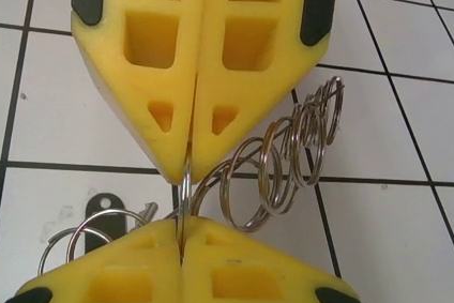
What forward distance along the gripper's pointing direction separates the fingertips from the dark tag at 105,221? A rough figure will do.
I'd say 11 cm.
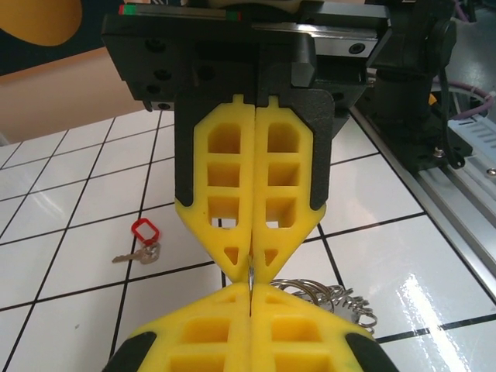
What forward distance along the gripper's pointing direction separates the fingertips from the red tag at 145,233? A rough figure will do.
I'd say 22 cm.
